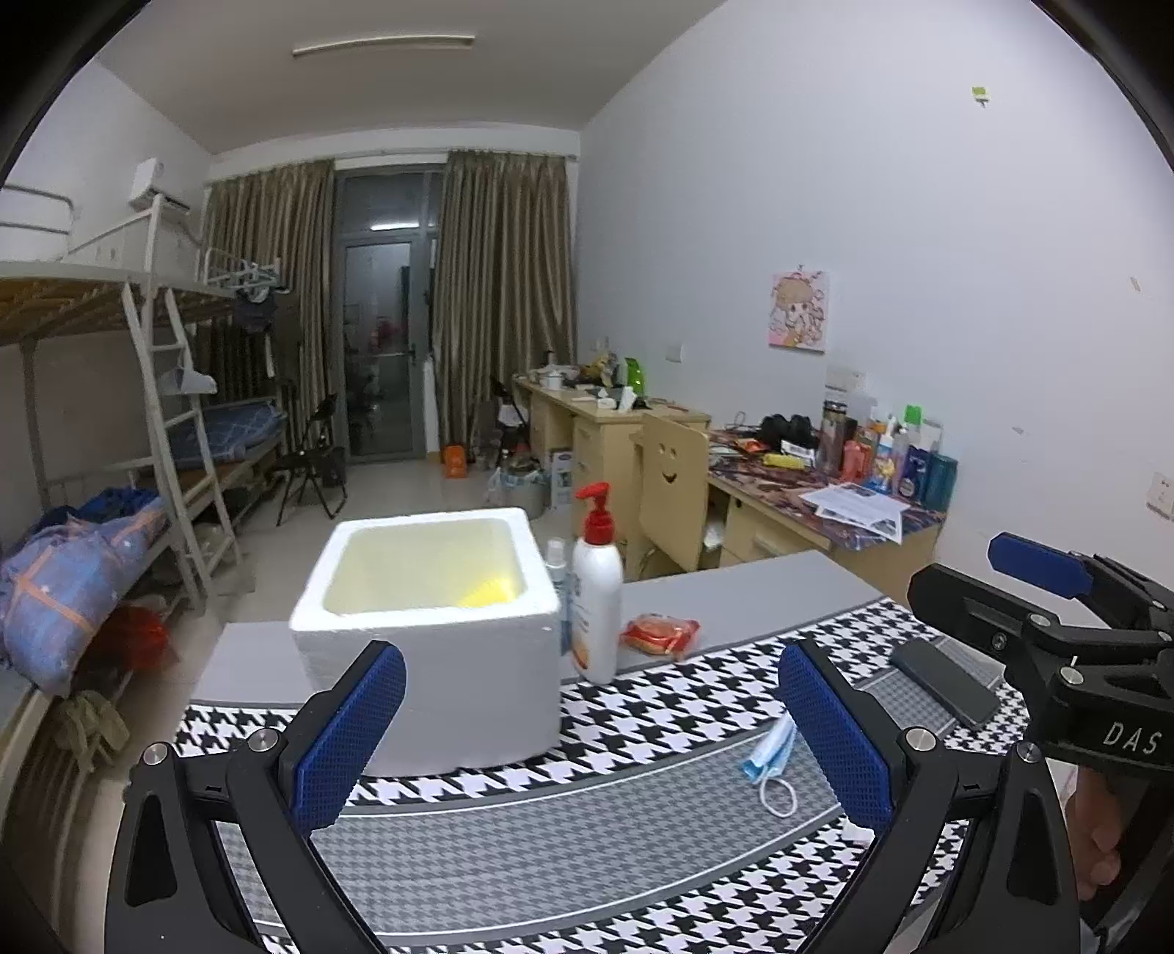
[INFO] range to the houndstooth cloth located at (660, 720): 38 centimeters
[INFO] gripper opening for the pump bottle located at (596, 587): 5 centimeters
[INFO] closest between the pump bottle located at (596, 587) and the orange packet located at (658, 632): The pump bottle
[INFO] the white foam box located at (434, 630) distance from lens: 25 centimeters
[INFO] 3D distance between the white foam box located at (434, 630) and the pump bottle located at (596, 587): 17 centimeters
